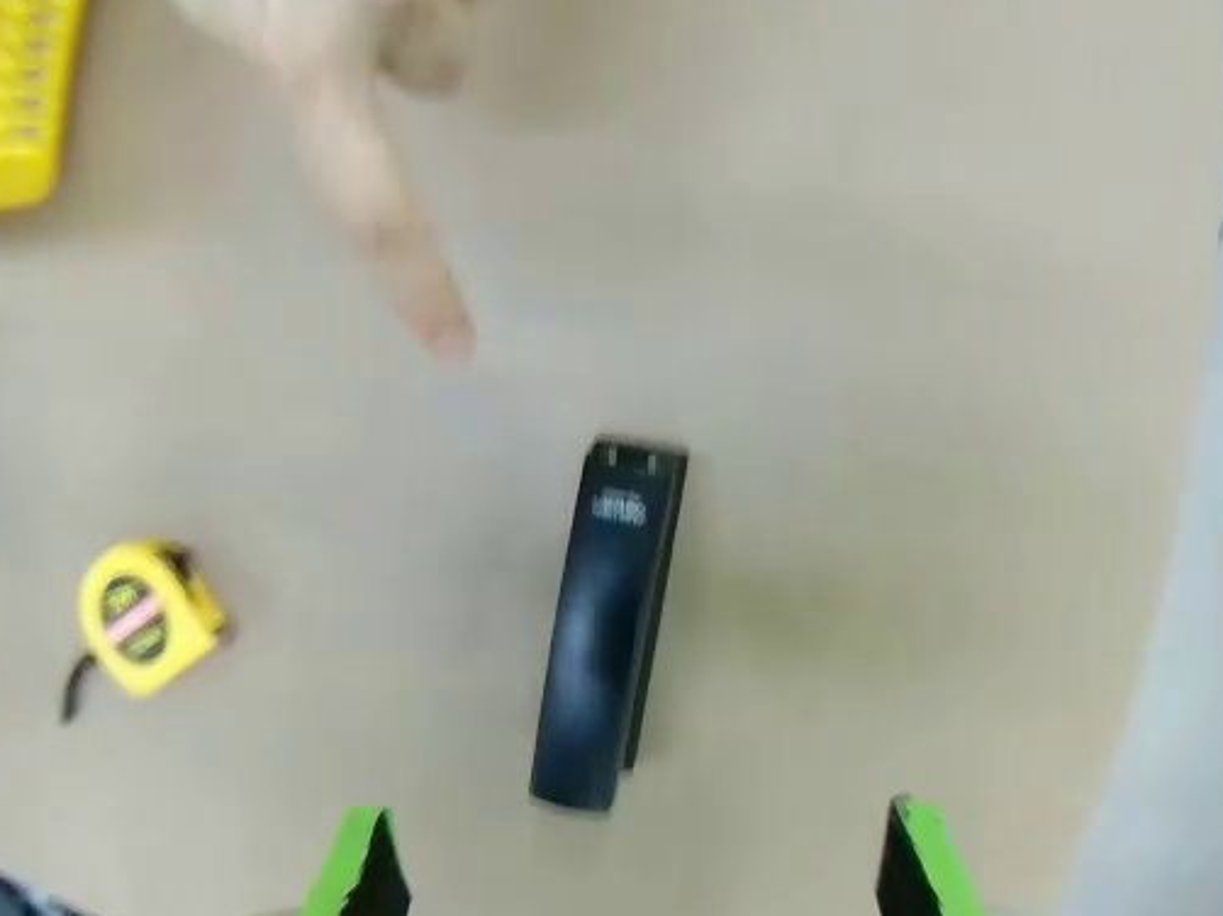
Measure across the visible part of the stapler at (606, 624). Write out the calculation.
Real span ≈ 11.8 cm
Opposite edges: (574, 809), (639, 442)
Span in pixels = √((639 - 574)² + (809 - 442)²) = 373 px
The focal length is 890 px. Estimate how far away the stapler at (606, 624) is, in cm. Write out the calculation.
Depth = focal length × real span / span in pixels = 890 × 11.8 / 373 = 28.2 cm
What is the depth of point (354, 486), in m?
0.316
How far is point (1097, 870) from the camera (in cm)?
130.6
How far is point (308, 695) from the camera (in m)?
0.341
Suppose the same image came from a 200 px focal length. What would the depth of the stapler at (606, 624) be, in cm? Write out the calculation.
Depth = focal length × real span / span in pixels = 200 × 11.8 / 373 = 6.3 cm
